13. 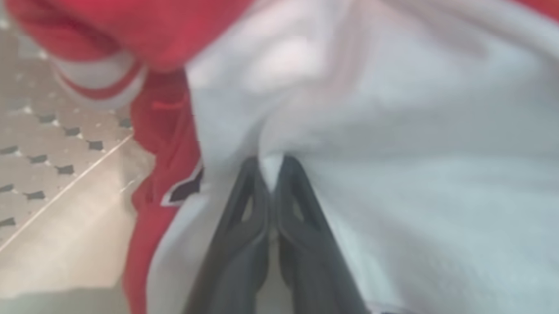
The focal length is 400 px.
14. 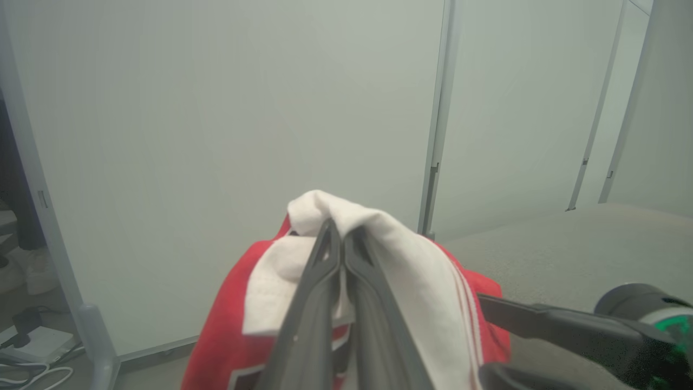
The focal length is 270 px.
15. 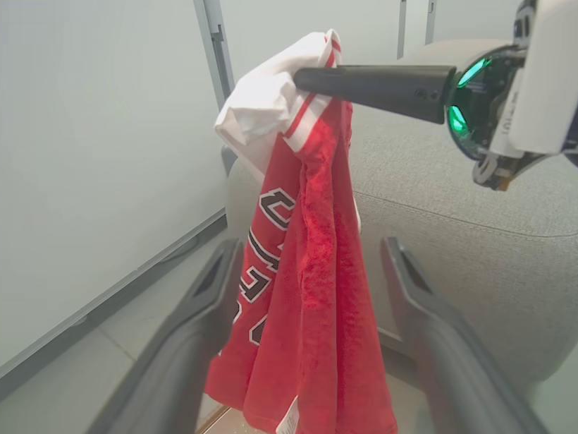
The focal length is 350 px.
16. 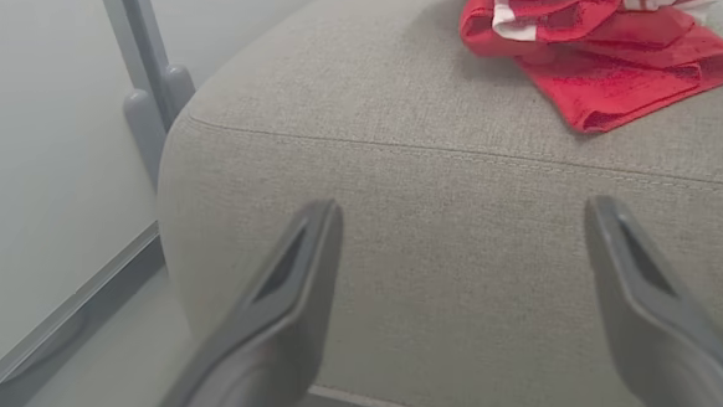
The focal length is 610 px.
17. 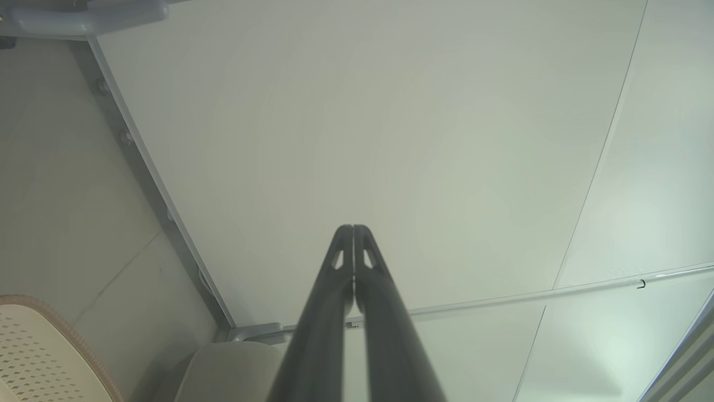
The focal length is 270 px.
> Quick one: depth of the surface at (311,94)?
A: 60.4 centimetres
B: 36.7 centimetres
A
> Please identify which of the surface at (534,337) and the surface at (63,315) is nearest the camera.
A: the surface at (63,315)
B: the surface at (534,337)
A
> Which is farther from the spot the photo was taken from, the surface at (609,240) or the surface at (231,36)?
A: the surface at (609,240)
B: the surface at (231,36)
A
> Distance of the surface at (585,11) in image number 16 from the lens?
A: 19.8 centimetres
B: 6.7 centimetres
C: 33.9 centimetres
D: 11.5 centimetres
C
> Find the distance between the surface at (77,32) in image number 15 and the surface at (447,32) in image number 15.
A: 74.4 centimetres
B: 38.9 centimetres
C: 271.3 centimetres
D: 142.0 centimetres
D
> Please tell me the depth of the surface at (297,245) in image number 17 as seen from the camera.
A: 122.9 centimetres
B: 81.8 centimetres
B
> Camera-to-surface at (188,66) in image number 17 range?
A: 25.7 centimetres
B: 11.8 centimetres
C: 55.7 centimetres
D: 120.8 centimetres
C
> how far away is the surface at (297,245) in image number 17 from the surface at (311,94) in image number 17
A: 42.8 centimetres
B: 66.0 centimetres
A
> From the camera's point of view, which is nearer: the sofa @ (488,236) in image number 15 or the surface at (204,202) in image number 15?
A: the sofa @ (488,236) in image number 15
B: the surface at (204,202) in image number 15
A
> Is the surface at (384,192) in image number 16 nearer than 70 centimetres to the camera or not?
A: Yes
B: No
A
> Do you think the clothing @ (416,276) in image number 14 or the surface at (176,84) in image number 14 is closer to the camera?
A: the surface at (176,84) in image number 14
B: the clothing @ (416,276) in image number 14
B
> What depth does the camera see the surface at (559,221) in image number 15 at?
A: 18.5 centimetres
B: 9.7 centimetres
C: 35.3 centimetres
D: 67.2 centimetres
C
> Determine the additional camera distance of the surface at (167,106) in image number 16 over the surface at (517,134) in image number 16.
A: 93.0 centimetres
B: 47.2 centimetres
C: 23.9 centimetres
B
